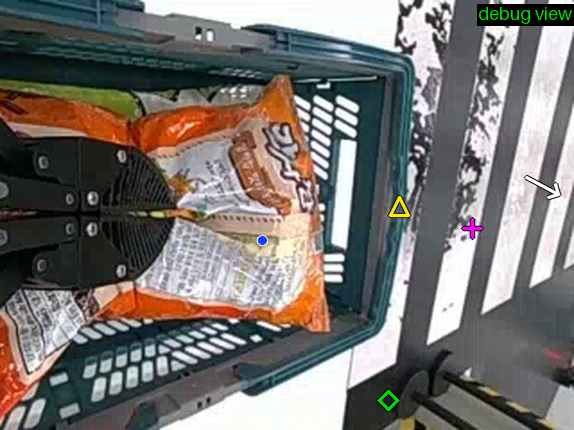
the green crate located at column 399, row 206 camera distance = 0.30 metres.
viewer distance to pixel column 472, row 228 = 2.44 metres.
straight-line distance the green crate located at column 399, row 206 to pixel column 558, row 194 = 3.88 metres.
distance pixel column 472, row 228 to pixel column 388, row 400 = 1.17 metres.
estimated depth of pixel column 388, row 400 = 2.27 metres.
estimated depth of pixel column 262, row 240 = 0.25 metres.
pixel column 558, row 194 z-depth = 3.41 metres.
